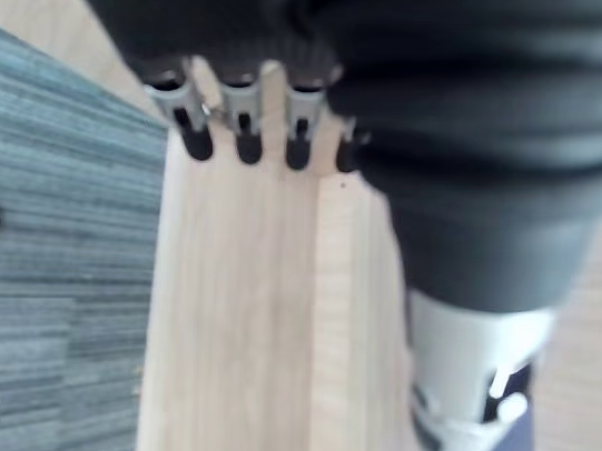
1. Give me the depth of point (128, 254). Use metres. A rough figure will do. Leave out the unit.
0.57
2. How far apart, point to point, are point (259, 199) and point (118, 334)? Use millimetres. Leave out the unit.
347
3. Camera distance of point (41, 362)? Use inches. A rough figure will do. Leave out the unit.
19
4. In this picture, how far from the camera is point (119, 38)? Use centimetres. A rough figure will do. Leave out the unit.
6
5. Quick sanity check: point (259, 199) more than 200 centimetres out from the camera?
No.
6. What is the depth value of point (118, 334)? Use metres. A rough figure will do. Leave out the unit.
0.55
